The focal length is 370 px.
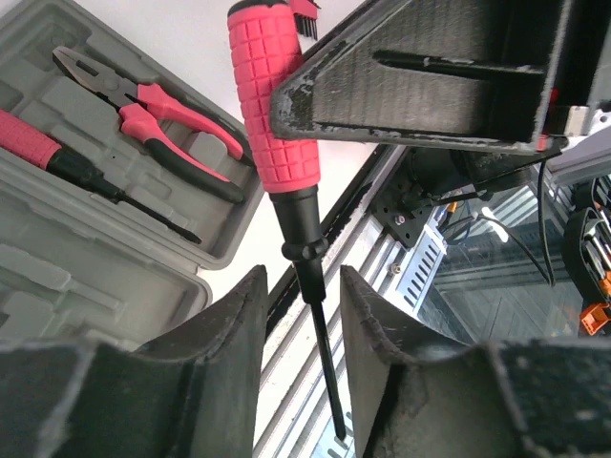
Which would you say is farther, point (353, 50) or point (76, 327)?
point (76, 327)

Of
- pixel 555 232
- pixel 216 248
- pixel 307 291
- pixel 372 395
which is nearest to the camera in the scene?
pixel 372 395

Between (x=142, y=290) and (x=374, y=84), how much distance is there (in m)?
0.217

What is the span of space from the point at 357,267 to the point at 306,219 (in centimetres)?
26.1

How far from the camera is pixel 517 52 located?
11.0 cm

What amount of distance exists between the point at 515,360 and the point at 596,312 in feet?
2.481

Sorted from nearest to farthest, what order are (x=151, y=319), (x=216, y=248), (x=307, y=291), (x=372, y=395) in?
(x=372, y=395) < (x=307, y=291) < (x=151, y=319) < (x=216, y=248)

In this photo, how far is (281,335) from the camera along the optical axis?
12.26 inches

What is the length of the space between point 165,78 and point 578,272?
26.72 inches

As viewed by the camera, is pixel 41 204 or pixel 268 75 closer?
pixel 268 75

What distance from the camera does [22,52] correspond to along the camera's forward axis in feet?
0.795

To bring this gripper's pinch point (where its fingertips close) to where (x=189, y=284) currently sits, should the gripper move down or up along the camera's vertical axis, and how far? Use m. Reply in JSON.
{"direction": "down", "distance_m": 0.021}

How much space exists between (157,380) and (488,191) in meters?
0.382

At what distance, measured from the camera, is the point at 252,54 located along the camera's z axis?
0.103 meters

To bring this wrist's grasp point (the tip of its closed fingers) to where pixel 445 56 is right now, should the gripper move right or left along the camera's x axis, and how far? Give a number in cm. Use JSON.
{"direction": "right", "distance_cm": 4.3}

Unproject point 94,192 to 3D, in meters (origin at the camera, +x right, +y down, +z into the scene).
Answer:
(-0.141, -0.025, 0.243)

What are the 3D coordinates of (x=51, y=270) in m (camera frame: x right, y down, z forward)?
(-0.154, 0.024, 0.220)

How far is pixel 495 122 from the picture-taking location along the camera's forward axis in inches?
4.60

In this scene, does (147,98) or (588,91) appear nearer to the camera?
(588,91)

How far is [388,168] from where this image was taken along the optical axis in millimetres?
423

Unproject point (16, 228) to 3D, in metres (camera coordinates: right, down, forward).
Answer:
(-0.176, -0.001, 0.222)

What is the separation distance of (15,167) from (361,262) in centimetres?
28.7

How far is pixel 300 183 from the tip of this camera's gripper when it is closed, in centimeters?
4.8

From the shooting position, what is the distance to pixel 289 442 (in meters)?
0.295

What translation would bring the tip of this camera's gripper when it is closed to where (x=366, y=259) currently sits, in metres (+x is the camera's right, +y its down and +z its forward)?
(0.062, 0.012, 0.236)

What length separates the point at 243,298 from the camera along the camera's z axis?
10.8cm

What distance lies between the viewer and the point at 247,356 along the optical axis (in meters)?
0.100
